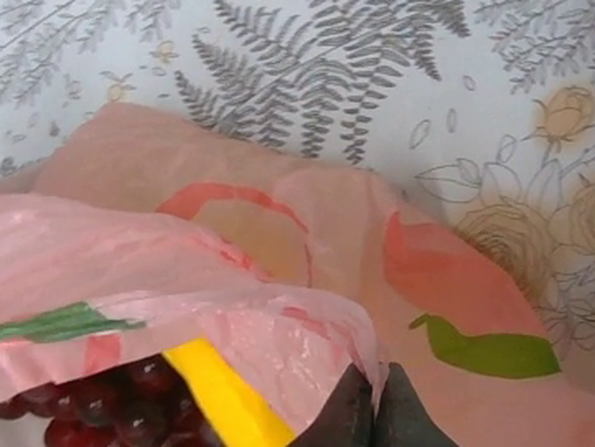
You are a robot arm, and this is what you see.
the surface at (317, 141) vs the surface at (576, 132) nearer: surface at (576, 132)
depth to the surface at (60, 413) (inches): 11.4
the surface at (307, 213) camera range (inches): 10.6
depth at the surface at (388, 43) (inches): 11.3
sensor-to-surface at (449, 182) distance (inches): 10.5
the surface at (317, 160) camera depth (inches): 11.6
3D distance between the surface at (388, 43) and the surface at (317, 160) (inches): 2.1
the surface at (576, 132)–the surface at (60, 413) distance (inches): 8.9
